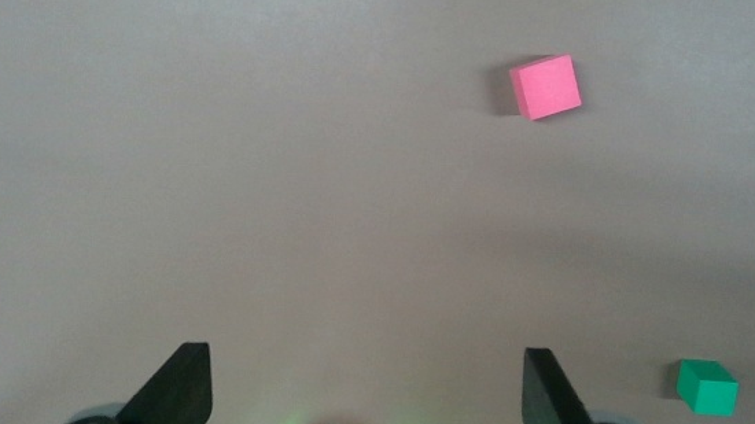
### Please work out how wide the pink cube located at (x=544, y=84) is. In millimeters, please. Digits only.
67

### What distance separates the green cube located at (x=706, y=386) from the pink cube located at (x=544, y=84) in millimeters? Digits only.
447

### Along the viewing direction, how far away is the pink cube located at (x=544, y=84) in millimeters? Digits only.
603

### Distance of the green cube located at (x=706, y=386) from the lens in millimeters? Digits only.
680

